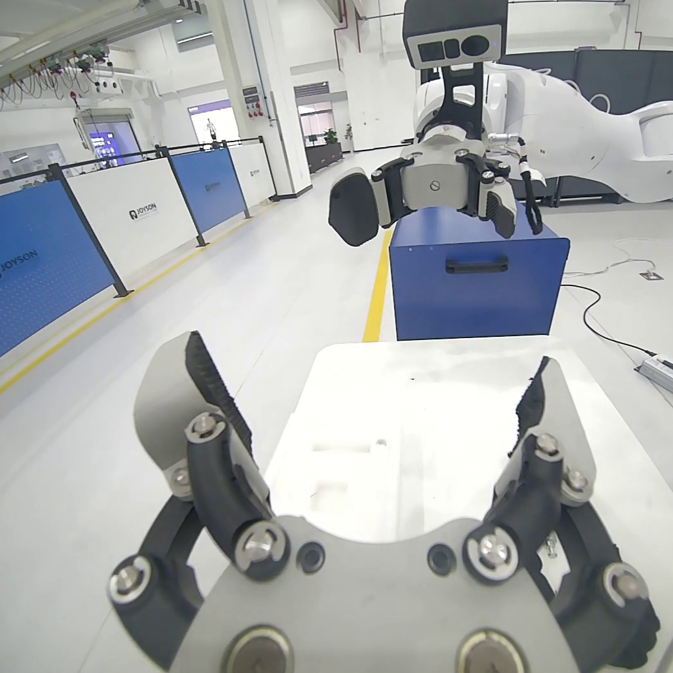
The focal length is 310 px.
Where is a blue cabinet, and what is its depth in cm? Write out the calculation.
Position in the image: (480, 285)
Edge pixels: (392, 274), (564, 267)
Size in the image = sqrt((564 - 392)**2 + (274 - 267)**2) = 172 px
Real size ~ 40.1 cm
Depth = focal length * real size / size in the image = 310 * 40.1 / 172 = 72.3 cm
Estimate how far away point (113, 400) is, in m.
1.637
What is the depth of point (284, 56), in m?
5.203
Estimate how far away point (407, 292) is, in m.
0.782
